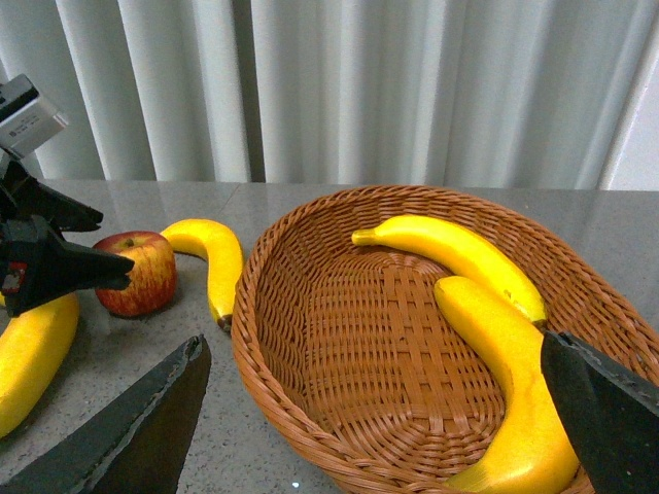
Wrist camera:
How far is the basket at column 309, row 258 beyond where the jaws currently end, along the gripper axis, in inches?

10.1 inches

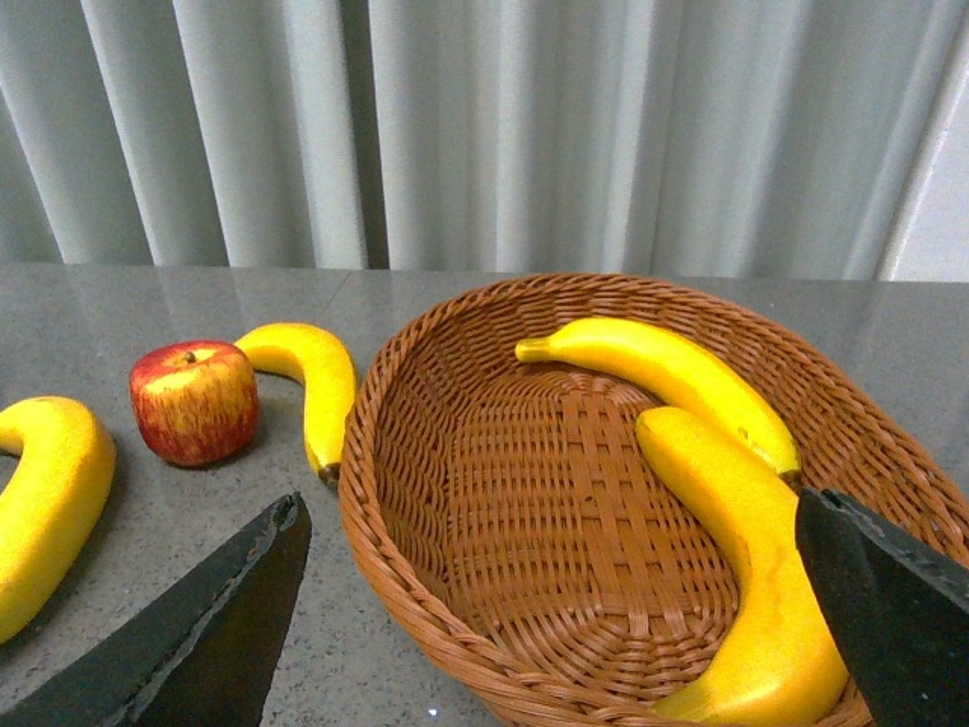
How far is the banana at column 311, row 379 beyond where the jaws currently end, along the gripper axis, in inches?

9.9 inches

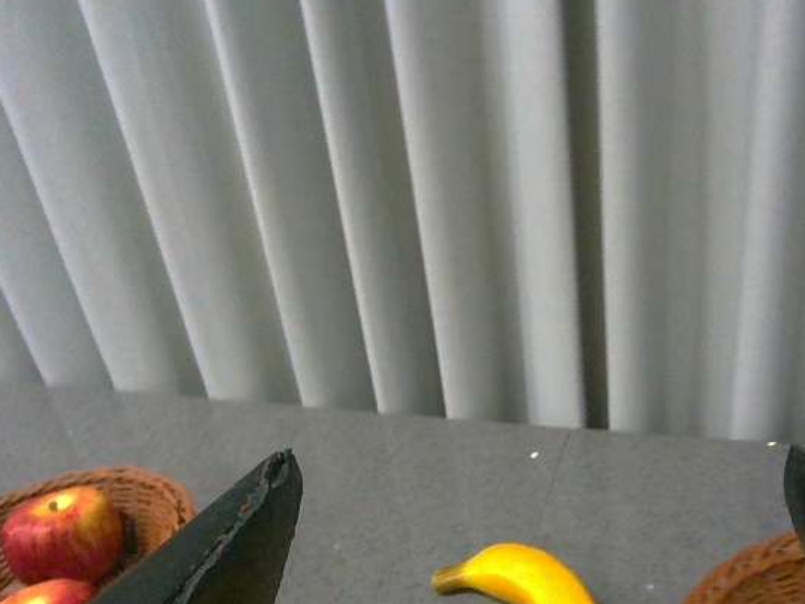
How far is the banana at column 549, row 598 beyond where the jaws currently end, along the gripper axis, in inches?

6.3 inches

